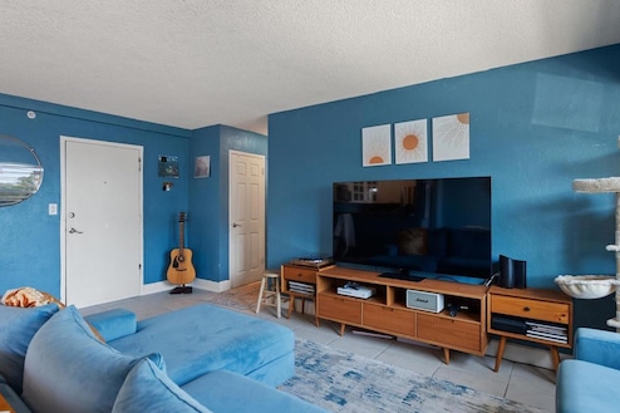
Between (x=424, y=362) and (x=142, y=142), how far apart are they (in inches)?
163

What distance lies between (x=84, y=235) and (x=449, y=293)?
394 centimetres

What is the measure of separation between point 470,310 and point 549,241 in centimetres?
79

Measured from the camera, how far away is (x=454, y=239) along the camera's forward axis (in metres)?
2.83

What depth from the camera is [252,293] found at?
4646 millimetres

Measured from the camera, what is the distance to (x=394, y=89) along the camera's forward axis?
338 centimetres

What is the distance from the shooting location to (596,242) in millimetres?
2583

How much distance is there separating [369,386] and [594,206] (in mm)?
2034

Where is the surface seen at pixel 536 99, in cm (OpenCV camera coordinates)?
(176, -84, 278)

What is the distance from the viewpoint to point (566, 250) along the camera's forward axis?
2.68 metres

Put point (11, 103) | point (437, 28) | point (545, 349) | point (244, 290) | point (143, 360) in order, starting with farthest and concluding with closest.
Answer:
point (244, 290) > point (11, 103) > point (545, 349) > point (437, 28) > point (143, 360)

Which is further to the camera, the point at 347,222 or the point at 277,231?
the point at 277,231

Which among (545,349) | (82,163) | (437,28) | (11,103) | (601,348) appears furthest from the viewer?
(82,163)

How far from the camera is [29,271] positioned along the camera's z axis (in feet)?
11.3

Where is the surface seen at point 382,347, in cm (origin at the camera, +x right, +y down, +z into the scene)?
(60, 118, 296)

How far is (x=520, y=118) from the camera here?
9.30ft

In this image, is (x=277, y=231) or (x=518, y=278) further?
(x=277, y=231)

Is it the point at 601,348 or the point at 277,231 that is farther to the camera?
the point at 277,231

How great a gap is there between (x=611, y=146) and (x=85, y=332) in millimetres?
3318

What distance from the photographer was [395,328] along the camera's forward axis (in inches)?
113

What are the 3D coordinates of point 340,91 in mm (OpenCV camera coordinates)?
(297, -1156, 3407)

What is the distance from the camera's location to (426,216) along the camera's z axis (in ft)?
9.67

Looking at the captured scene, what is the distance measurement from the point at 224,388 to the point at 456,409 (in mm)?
1423
